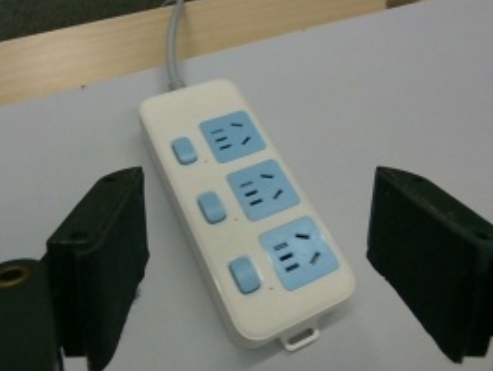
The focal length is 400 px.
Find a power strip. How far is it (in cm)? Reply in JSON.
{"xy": [278, 277], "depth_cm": 20.9}
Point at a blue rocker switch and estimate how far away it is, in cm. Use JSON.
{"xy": [241, 266], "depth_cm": 21.0}
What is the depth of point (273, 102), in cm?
31.5
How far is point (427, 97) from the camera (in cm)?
33.7
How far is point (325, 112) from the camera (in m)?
0.32
